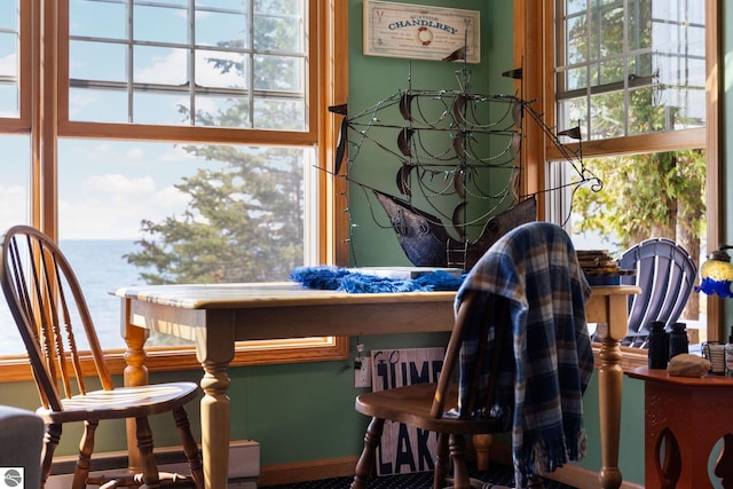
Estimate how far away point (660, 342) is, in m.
2.961
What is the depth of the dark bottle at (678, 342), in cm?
294.9
